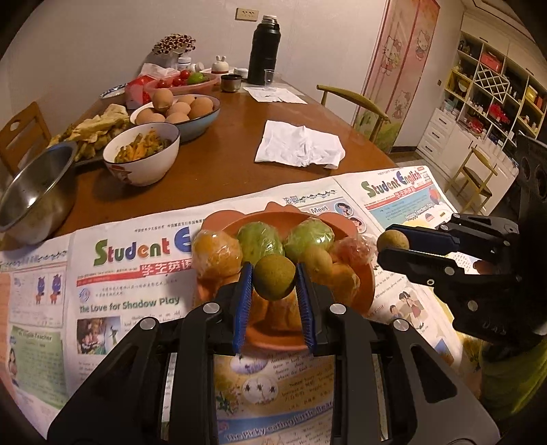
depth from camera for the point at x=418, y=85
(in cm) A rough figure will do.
152 centimetres

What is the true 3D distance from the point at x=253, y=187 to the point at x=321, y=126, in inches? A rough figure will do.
12 inches

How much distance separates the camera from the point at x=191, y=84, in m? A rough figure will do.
0.43 metres

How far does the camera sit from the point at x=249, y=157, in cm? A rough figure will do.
33 centimetres

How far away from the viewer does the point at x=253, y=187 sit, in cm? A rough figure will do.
28 centimetres

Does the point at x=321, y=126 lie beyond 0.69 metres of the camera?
No

